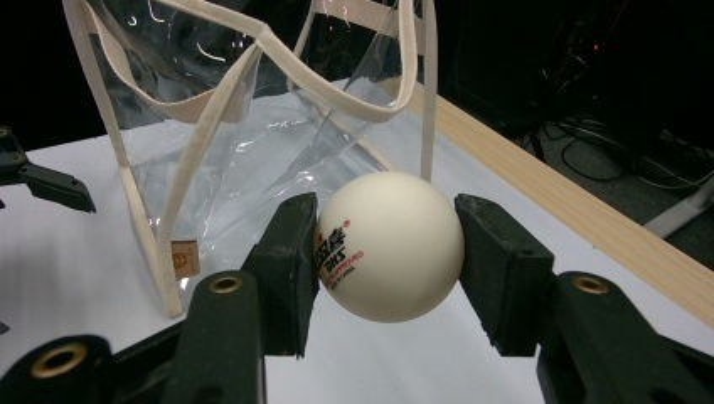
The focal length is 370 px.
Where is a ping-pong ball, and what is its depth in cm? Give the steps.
Pixel: (388, 244)
Edges: (388, 172), (388, 322)
Size in pixels = 322 - 172 = 150 px
True size ≈ 3.7 cm
Distance = focal length · true size / size in pixels = 370 · 3.7 / 150 = 9.1 cm
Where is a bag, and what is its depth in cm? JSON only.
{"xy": [258, 143], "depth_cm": 43.1}
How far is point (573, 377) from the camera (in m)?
0.063
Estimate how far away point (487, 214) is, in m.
0.087
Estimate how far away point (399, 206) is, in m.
0.086
